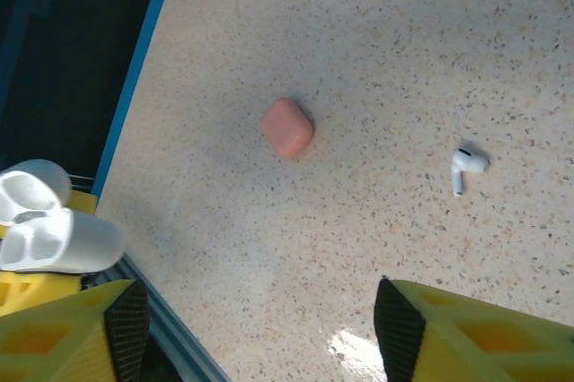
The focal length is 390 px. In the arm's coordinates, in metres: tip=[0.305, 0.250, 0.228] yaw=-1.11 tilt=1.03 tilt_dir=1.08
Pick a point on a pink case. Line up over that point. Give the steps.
Pink case: at (287, 128)
Going straight down, the gripper lands at: (507, 285)
Gap right in the image ≈ -0.153 m
Gap up in the image ≈ 0.143 m
Image right, in the arm's axes = (cos(yaw), sin(yaw)) = (cos(-1.11), sin(-1.11)) = (0.445, -0.896)
Image up, in the arm's axes = (-sin(yaw), cos(yaw)) = (0.896, 0.445)
Move = gap right * image right + gap up * image up = -0.153 * (0.445, -0.896) + 0.143 * (0.896, 0.445) = (0.060, 0.201) m
Target = tip + move = (0.305, 0.250) + (0.060, 0.201) = (0.365, 0.451) m
Distance to move = sqrt(0.060^2 + 0.201^2) = 0.210 m
Lined up before moving (within 0.02 m)? 0.210 >= 0.02, so no
